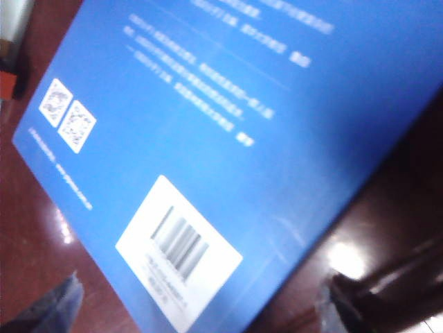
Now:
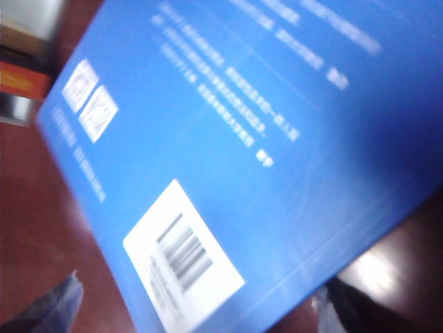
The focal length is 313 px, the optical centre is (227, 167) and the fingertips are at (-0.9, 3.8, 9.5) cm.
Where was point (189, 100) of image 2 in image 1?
[166, 99]
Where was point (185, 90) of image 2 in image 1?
[162, 90]
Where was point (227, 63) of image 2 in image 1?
[199, 60]
